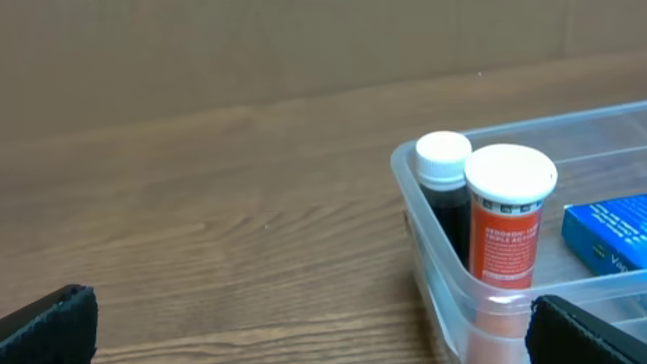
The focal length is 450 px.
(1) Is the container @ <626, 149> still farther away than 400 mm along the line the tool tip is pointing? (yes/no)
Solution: no
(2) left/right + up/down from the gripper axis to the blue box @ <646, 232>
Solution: 204 mm right, 92 mm down
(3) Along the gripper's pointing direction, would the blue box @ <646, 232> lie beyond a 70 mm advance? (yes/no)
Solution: yes
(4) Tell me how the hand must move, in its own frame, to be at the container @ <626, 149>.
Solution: 206 mm right, 55 mm down, 194 mm forward
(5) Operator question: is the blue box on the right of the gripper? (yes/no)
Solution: yes
